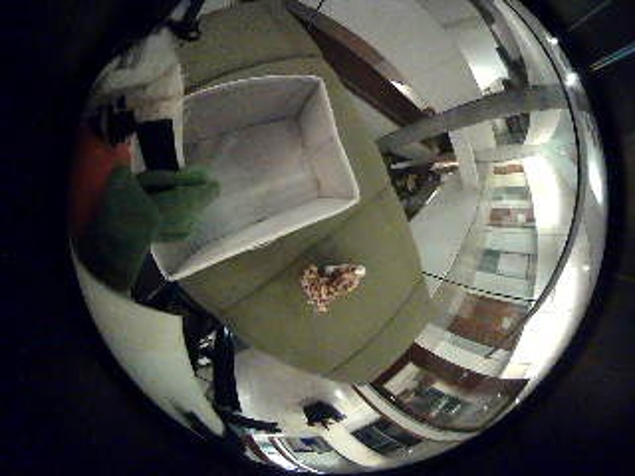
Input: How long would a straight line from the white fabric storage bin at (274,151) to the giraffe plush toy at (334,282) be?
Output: Approximately 34.7 cm.
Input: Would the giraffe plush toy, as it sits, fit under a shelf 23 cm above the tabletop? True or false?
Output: True.
